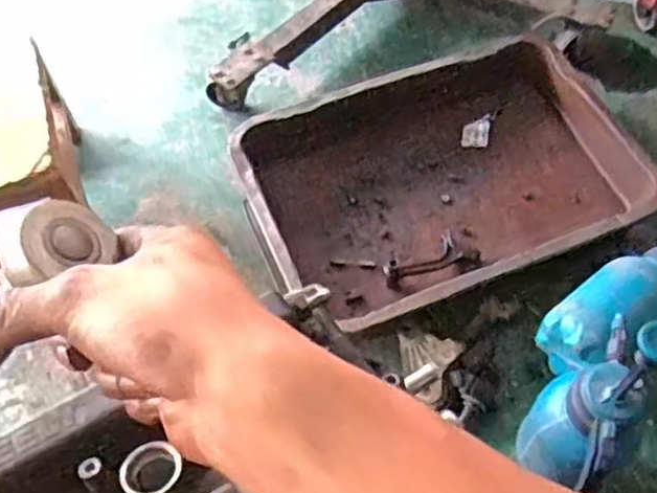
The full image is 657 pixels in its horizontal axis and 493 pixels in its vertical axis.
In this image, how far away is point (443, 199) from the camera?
1.326m

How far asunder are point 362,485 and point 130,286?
0.101m

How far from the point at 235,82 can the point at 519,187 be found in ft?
1.829

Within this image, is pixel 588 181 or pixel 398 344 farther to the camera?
pixel 588 181

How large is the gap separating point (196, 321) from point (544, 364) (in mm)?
1017

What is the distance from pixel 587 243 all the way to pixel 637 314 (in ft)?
0.559

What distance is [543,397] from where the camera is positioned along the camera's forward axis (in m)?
0.958

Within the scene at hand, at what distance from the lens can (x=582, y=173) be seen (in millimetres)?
1368

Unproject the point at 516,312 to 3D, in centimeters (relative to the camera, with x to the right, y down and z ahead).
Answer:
(30.8, 10.8, 118.2)

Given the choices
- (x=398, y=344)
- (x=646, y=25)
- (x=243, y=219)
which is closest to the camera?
(x=398, y=344)

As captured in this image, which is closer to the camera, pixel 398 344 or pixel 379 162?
pixel 398 344

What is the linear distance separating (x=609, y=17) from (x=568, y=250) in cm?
56.9

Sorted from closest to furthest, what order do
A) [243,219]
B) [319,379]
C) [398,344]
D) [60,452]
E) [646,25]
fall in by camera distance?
1. [319,379]
2. [60,452]
3. [398,344]
4. [243,219]
5. [646,25]

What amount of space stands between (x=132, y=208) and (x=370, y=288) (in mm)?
456

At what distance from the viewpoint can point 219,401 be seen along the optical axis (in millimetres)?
234

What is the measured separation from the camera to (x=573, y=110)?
4.510ft

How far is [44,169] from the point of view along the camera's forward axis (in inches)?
42.22

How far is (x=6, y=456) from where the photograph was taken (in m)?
0.464

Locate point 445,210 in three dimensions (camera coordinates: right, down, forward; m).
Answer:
(0.212, -0.064, 1.316)

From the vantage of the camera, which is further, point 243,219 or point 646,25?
point 646,25

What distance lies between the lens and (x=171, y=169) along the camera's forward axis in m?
1.388

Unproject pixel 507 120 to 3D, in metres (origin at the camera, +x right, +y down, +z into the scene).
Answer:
(0.347, -0.243, 1.394)

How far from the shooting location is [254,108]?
4.733 feet
